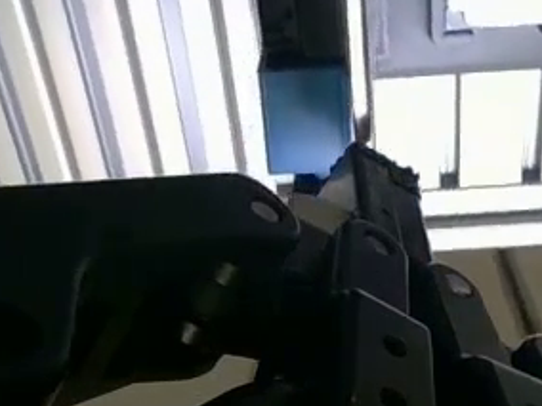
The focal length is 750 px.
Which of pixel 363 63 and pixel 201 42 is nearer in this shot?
pixel 363 63

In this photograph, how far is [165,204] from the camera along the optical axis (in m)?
0.10

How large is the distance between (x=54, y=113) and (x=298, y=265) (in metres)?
0.28

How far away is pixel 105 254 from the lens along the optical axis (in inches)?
3.43

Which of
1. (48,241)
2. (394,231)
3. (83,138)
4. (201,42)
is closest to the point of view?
(48,241)

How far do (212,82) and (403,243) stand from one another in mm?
230

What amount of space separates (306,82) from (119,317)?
9.1 centimetres

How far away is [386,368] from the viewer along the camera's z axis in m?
0.09

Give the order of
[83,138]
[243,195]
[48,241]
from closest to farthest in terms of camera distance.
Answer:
1. [48,241]
2. [243,195]
3. [83,138]

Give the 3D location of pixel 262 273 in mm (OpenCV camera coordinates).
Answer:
(-1, 10, 102)

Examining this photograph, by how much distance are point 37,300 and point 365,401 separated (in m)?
0.04

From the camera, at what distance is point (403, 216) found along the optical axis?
0.14 metres

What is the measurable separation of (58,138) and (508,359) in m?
0.29

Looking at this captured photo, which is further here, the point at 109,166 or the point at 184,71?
the point at 109,166

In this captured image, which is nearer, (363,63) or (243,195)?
(243,195)

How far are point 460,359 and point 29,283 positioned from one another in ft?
0.18

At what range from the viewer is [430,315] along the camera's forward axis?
0.11 metres

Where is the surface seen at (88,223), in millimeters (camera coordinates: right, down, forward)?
(-21, 3, 90)

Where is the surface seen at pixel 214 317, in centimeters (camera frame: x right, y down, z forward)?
(-0.7, 1.5, 10.2)

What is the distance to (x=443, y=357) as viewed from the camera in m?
0.10

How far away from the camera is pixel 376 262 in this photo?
0.11m

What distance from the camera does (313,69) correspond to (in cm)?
17.0

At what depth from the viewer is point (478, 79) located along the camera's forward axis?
332 mm
